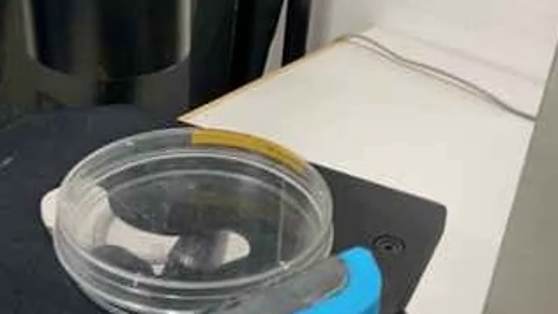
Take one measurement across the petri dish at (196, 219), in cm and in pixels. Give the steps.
Actual size ≈ 9.5 cm
Edges: (61, 263), (314, 171)
Size in the image = sqrt((314 - 61)^2 + (263 - 171)^2) = 269 px
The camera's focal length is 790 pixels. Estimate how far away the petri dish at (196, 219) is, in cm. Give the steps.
Distance = focal length * actual size / size in the image = 790 * 9.5 / 269 = 27.9 cm
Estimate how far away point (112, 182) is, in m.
0.29
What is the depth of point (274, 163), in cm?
30.8
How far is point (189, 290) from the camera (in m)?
0.25
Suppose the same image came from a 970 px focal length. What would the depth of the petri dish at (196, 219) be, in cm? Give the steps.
Distance = focal length * actual size / size in the image = 970 * 9.5 / 269 = 34.3 cm
